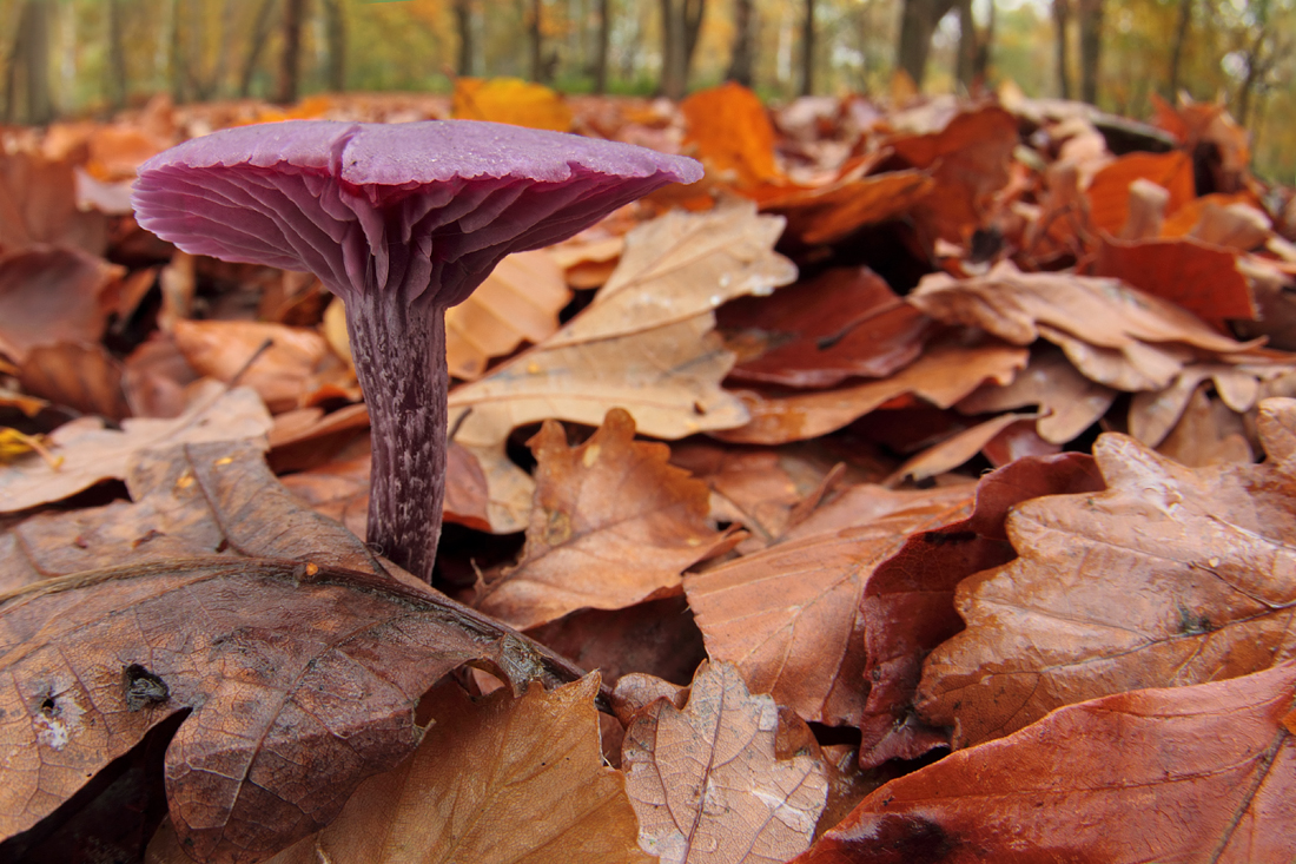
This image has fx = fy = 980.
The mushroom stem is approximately 0.7 cm in width.
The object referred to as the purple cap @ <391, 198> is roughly 4.6 cm long.
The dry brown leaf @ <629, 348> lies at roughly 13.6 cm from the camera.
